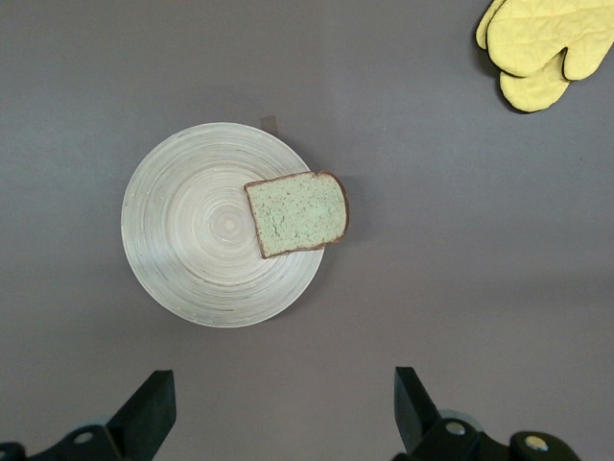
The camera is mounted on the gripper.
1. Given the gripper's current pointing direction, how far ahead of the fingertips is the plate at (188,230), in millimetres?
409 millimetres
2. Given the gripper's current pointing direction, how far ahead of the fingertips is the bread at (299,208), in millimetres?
369 millimetres
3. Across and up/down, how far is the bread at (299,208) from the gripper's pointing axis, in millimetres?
Left 5 millimetres, up 67 millimetres
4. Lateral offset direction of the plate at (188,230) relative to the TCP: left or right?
Left
